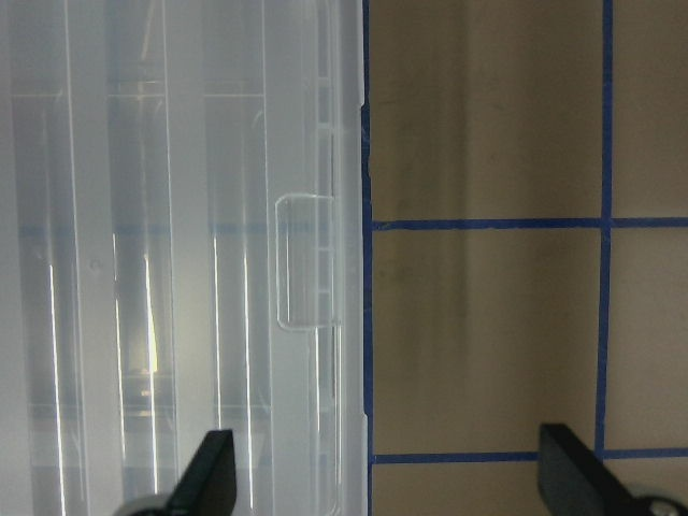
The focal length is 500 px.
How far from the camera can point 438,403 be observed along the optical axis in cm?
50.7

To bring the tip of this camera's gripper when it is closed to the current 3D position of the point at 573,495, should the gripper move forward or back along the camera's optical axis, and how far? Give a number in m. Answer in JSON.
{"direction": "back", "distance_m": 0.037}

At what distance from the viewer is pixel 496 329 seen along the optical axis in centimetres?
50.2

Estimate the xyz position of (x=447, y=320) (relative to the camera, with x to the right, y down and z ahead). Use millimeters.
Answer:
(102, 63, 501)

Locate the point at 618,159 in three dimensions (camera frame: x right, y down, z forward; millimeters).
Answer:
(268, -97, 491)

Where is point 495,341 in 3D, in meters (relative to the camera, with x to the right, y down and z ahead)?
(0.150, 0.084, 0.503)

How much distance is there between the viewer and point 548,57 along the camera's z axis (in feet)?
1.58

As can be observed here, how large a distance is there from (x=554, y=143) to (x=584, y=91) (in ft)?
0.19

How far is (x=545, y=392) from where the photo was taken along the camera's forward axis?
1.665 ft

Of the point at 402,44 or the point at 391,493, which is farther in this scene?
the point at 391,493

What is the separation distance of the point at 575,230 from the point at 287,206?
0.935 feet

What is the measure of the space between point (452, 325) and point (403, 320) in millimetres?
49

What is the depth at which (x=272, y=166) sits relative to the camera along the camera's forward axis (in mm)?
437

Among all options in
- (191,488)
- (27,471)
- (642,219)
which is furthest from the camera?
(642,219)

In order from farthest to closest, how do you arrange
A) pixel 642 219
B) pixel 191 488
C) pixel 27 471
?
pixel 642 219
pixel 27 471
pixel 191 488

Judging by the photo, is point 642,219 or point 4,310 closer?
point 4,310

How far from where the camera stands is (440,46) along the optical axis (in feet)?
1.58

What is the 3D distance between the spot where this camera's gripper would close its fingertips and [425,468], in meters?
0.39

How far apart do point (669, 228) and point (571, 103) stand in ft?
0.52

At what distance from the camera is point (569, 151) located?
490 millimetres

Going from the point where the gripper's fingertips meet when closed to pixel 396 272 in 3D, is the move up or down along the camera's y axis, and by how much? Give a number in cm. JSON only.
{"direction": "up", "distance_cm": 4.3}

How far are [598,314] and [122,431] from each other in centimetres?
46.9

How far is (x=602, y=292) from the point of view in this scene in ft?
1.64

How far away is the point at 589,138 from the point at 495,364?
0.24 metres

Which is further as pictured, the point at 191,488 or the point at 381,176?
the point at 381,176

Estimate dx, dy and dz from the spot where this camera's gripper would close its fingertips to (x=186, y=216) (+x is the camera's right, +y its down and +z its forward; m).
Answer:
(-0.155, -0.095, 0.289)

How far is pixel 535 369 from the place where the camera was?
1.659 ft
